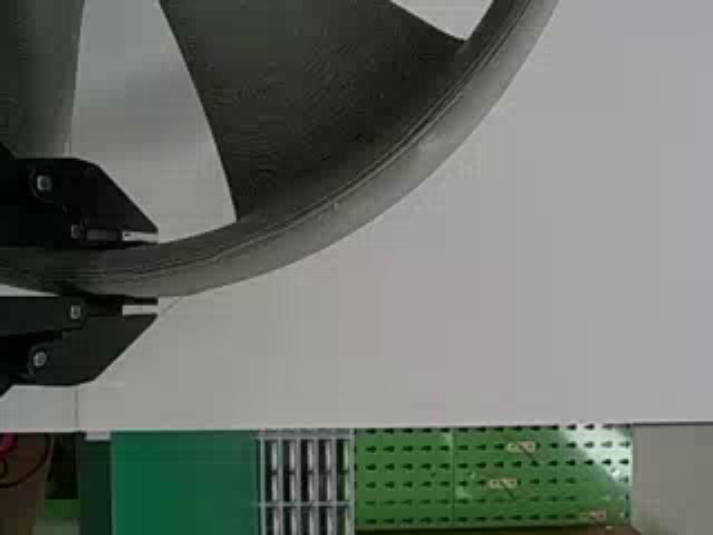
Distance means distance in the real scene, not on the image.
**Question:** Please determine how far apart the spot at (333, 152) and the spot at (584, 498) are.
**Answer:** 148 cm

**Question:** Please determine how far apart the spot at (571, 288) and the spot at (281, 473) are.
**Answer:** 91 cm

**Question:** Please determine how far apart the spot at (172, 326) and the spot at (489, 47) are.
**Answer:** 34 cm

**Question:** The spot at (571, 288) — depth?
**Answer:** 40 cm

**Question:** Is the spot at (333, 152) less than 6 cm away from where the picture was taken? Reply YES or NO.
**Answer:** NO

